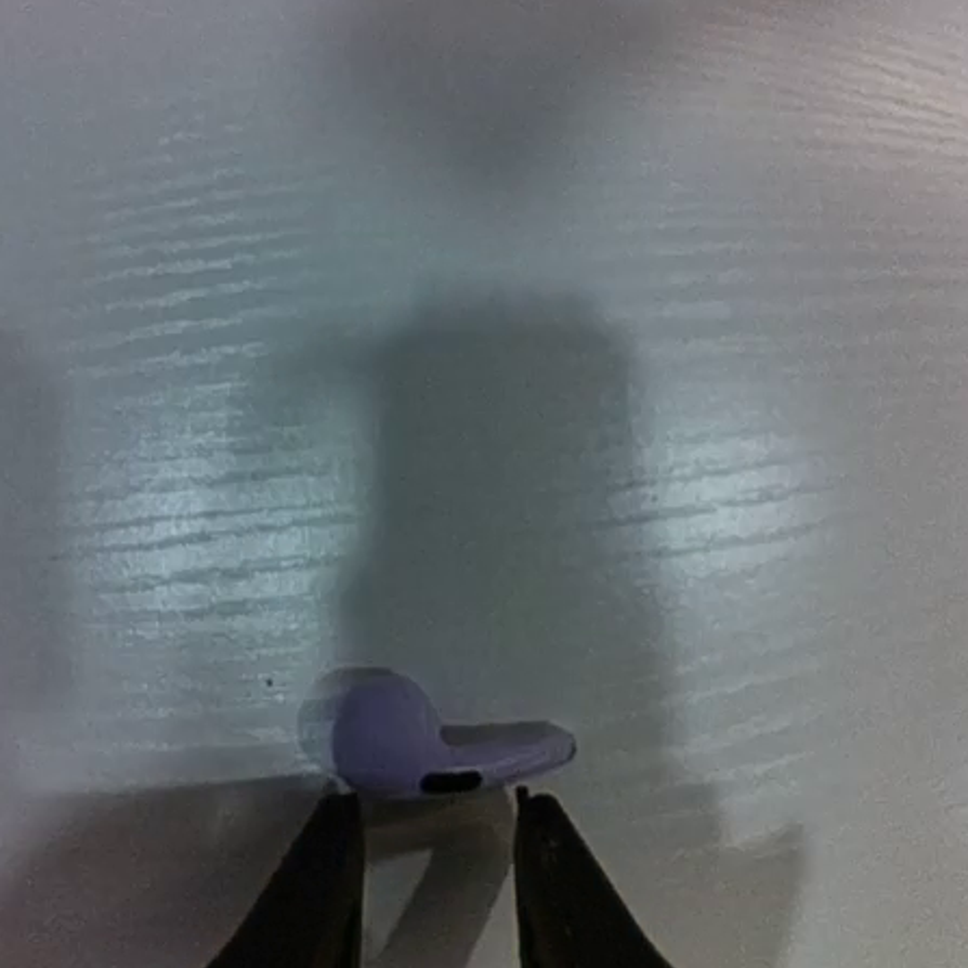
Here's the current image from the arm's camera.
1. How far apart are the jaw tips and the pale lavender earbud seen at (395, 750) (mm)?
14 mm
